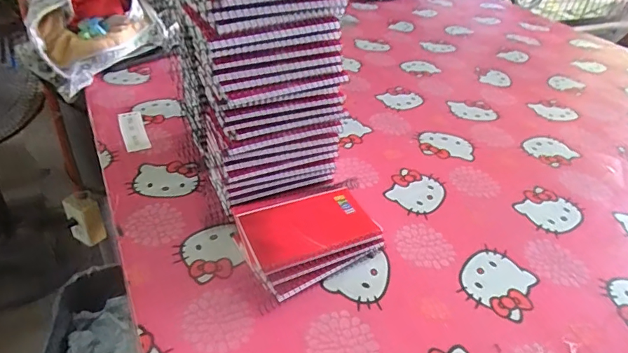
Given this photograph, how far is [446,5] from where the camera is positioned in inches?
49.97

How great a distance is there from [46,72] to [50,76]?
0.046 feet

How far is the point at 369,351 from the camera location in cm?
38.6

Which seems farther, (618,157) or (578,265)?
(618,157)

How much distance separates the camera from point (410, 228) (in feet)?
1.679

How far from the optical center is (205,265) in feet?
1.475

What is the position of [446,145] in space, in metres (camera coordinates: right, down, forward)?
(0.199, -0.047, 0.662)

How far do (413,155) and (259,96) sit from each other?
0.293 metres

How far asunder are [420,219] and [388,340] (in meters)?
0.173

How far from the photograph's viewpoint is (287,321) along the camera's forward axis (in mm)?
402

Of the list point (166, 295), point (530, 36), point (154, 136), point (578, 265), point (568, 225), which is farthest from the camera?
point (530, 36)

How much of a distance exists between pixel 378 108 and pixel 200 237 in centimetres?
38.8

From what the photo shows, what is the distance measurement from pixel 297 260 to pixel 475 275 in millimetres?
190

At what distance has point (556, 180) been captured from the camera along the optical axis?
610mm

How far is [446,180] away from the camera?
59.3 cm

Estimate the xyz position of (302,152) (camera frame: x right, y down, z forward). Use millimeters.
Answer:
(-13, -26, 483)

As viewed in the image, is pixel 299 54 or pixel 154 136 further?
pixel 154 136

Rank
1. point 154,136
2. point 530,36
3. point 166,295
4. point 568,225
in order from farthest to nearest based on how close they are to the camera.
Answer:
point 530,36
point 154,136
point 568,225
point 166,295

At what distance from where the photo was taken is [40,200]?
1.724 meters

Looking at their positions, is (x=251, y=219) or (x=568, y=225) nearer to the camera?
(x=251, y=219)

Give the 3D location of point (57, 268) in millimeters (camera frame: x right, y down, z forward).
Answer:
(-797, 286, 1370)

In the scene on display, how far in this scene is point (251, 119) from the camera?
437 millimetres

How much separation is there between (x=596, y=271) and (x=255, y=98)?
1.331 ft
